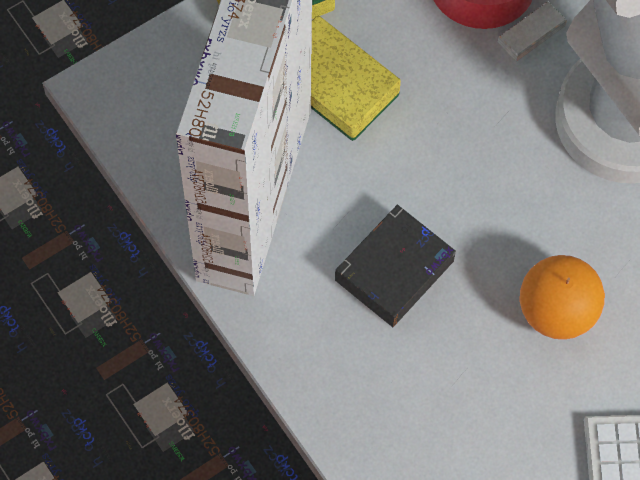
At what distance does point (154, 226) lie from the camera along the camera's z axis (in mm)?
1813

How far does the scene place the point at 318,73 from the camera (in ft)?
6.05

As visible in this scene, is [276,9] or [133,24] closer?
[276,9]

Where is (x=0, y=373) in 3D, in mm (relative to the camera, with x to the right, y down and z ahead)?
(-423, 177, 2479)

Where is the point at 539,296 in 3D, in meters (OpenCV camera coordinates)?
(0.201, 0.052, 1.720)

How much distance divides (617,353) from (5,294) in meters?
1.03

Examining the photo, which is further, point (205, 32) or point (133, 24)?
point (133, 24)

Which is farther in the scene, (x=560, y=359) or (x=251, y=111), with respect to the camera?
(x=560, y=359)

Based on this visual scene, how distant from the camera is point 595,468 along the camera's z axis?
170.9 centimetres

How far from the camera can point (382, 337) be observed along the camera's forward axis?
1.77m

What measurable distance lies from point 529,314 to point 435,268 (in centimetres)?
10.1

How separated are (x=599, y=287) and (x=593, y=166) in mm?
148

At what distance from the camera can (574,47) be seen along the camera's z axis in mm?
1748

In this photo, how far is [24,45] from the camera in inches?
105.14

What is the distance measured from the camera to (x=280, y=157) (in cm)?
171.9

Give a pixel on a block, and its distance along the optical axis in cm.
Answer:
[532, 31], 188.4 cm

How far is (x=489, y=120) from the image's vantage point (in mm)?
1861

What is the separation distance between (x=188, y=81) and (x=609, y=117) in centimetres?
41.9
